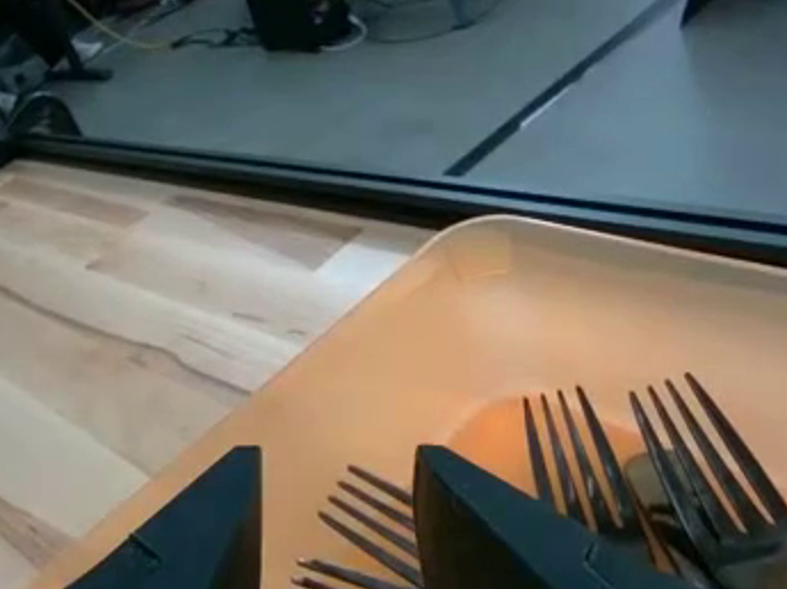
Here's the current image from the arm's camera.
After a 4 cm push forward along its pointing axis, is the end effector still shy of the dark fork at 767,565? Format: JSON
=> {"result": true}
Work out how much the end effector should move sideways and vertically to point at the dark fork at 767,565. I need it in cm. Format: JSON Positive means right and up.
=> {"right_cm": 10.9, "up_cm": -5.6}
